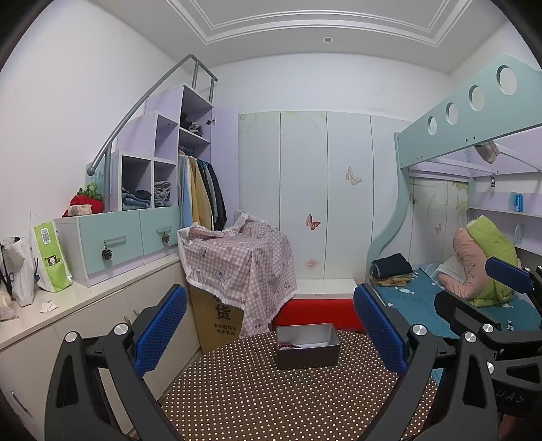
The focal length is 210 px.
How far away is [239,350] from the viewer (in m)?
0.48

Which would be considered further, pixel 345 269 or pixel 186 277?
pixel 345 269

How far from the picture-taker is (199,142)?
1.64 metres

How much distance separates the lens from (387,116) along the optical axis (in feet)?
4.95

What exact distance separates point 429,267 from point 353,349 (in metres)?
1.60

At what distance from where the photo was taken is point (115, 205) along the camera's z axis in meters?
0.80

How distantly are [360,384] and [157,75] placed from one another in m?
2.27

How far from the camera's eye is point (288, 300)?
1498mm

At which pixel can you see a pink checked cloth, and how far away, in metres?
[237, 261], 1.064 metres

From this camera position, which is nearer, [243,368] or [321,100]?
[243,368]

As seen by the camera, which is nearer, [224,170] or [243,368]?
[243,368]

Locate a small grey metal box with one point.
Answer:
(307,346)

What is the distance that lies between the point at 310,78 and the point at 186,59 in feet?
3.72

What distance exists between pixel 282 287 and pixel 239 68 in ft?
6.99

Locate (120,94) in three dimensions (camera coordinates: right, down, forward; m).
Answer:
(-1.071, -0.940, 0.964)

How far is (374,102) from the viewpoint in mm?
1515

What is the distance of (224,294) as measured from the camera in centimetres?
105.3

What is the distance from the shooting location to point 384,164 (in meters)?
1.57

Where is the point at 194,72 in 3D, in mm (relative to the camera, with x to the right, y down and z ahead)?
(-661, -1323, 1348)
